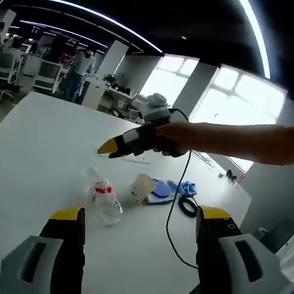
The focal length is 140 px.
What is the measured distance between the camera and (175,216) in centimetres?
44.6

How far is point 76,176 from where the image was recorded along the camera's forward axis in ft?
1.19

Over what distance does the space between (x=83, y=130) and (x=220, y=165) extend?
2.42 meters

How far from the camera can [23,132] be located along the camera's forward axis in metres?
0.35

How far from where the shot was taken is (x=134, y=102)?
3322 mm

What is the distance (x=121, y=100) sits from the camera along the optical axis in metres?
3.38

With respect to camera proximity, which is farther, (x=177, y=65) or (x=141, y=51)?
(x=141, y=51)

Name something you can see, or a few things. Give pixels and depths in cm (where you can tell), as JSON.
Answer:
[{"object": "white table", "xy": [39, 163], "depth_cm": 30.8}, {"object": "coiled black cable", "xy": [190, 206]}]

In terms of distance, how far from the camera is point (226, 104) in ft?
7.98

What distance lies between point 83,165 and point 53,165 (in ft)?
0.35

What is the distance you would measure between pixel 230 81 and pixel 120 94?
2.89m

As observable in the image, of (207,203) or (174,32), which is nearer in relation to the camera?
(207,203)

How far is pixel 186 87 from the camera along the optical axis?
3.20 metres

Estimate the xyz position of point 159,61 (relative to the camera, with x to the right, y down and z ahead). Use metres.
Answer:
(0.481, -3.064, 4.286)

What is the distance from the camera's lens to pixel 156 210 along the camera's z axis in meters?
0.42

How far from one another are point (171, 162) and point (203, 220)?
82.4cm

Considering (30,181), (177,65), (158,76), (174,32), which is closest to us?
(30,181)

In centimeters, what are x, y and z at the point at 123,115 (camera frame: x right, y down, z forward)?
(-54.2, -72.9, 310.8)
